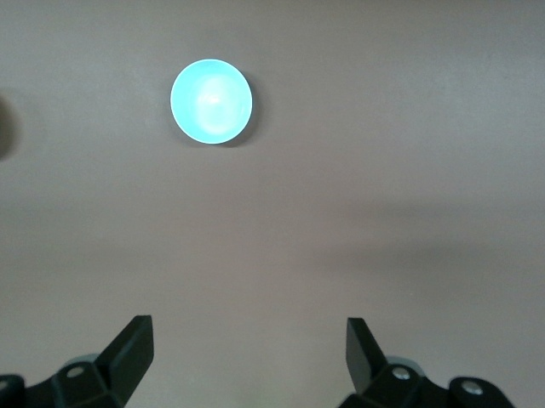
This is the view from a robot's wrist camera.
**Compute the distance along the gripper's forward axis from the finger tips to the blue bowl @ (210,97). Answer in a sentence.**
Projected onto the approach axis, the distance from the fingertips to the blue bowl @ (210,97) comes to 376 millimetres.

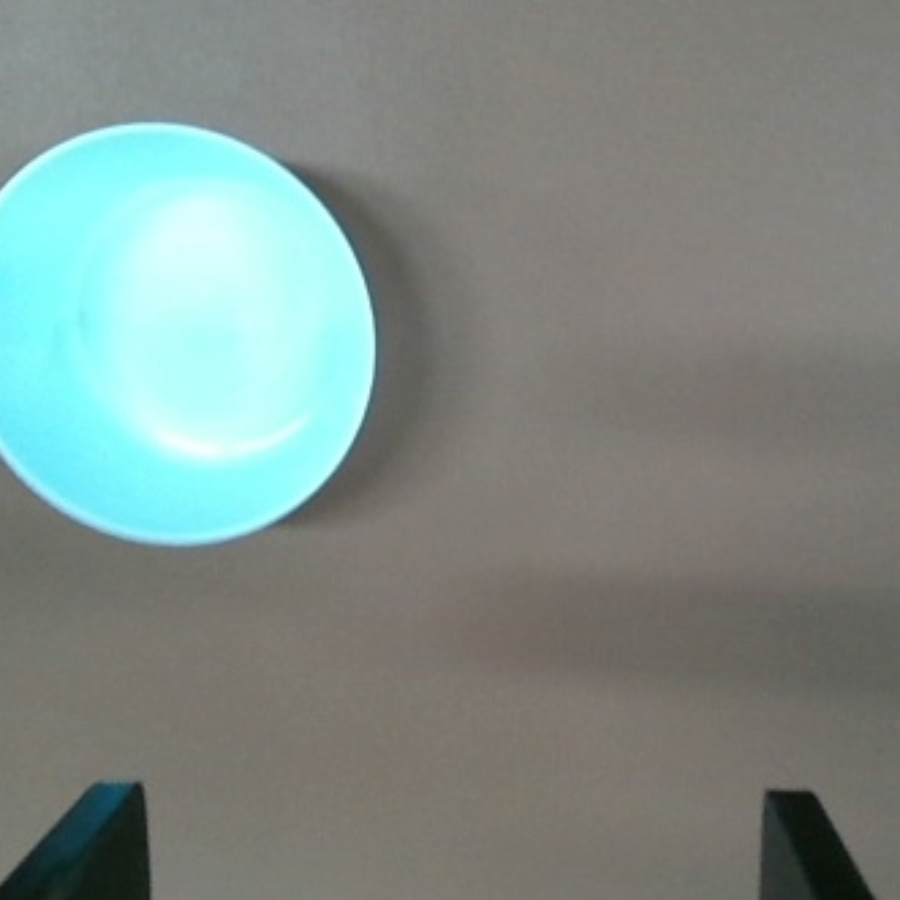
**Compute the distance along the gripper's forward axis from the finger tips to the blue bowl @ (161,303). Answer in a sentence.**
Projected onto the approach axis, the distance from the fingertips to the blue bowl @ (161,303) comes to 181 millimetres.

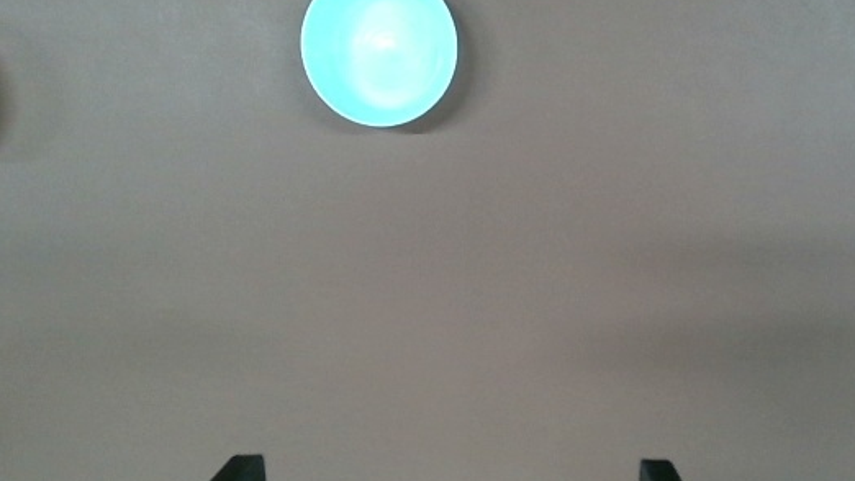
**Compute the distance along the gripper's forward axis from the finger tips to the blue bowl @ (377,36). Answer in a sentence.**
Projected onto the approach axis, the distance from the fingertips to the blue bowl @ (377,36) comes to 377 millimetres.

